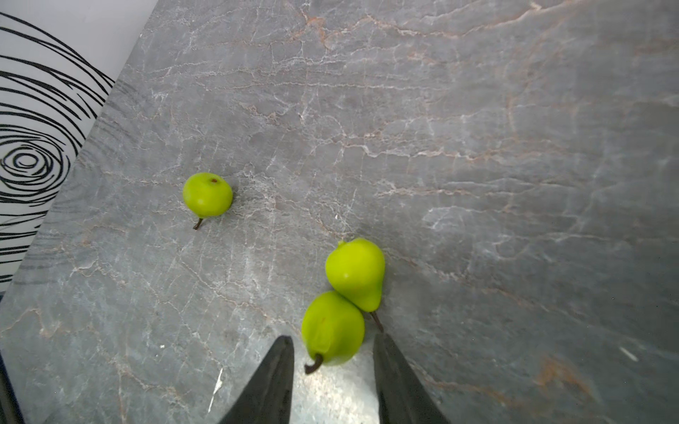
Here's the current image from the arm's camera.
> In this image, is the pear near <333, 324> narrower than 5 centimeters?
yep
> Work out how far the pear near <333, 324> is from the camera's viewpoint. Use centimetres.
~10.9 centimeters
